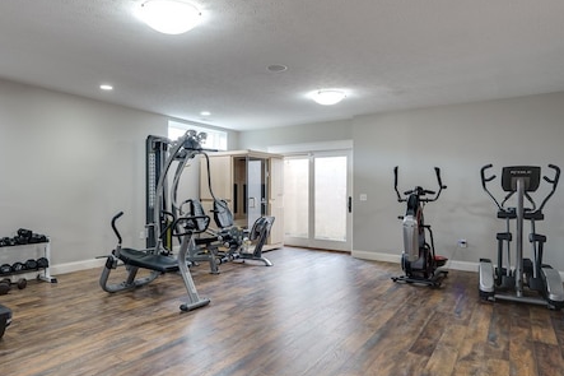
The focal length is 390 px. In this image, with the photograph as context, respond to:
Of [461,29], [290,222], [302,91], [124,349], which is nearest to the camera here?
[124,349]

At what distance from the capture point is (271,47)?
382cm

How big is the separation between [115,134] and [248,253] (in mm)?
3130

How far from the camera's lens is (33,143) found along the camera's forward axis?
502 centimetres

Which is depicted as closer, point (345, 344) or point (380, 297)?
point (345, 344)

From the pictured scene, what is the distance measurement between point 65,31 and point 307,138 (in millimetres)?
5538

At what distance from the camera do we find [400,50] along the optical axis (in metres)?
4.00

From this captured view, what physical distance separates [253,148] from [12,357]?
22.1 ft

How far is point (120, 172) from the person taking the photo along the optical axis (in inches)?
244

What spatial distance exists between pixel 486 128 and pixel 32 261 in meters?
6.82

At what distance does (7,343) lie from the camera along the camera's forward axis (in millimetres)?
2884

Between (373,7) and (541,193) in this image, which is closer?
(373,7)

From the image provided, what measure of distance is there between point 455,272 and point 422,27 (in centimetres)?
412

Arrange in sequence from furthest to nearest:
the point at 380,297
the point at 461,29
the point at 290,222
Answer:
the point at 290,222 → the point at 380,297 → the point at 461,29

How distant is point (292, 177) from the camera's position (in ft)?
28.3

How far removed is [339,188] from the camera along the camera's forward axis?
799 cm

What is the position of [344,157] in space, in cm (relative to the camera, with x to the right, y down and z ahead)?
(122, -61, 794)

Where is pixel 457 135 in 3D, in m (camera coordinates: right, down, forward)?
(2.75, -0.82, 6.44)

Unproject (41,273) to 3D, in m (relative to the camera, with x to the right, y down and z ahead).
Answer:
(-3.29, 1.17, 4.95)

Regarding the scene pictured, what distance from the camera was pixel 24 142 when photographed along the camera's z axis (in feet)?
16.1

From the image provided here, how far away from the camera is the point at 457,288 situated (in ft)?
17.0

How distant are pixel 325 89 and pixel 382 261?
3233 mm

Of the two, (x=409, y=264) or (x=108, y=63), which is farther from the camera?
(x=409, y=264)
